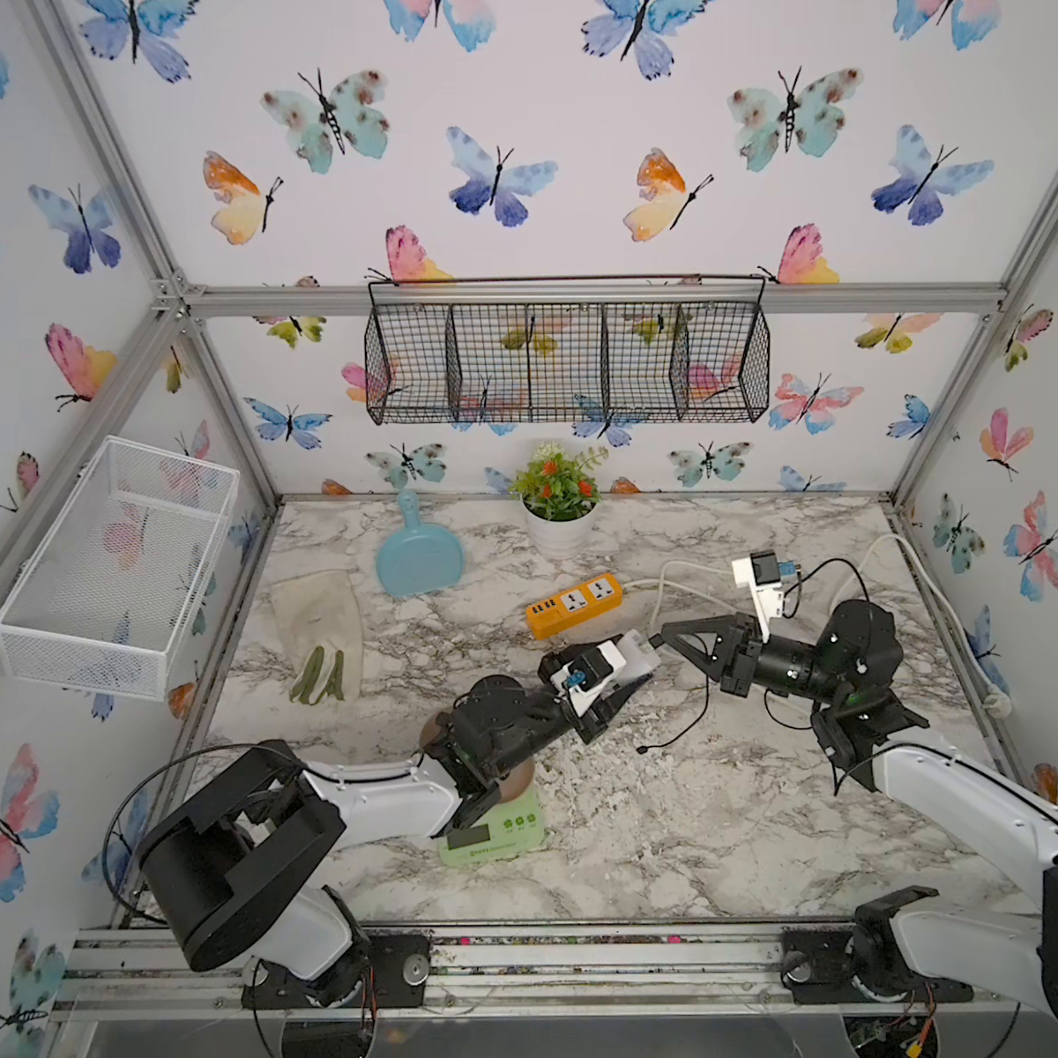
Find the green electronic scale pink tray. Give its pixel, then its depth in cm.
(514, 826), 84.0 cm
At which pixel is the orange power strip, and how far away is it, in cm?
(602, 593), 105.8 cm
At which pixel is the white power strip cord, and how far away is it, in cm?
(1002, 706), 97.6 cm
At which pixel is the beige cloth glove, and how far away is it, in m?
(314, 610), 1.064 m
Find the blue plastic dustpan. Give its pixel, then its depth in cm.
(415, 559), 113.1 cm
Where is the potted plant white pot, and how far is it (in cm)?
(556, 540), 110.3 cm
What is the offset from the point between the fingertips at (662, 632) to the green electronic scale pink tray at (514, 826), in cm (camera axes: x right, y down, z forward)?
-17.0, 25.6, 10.4
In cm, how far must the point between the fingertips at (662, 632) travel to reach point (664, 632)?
0.4
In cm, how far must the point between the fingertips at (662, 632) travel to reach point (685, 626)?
2.8
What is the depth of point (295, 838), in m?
0.448
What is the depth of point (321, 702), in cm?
96.3
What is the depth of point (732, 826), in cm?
86.0
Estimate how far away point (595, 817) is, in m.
0.868
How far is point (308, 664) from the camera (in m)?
0.970
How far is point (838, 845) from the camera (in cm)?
84.6
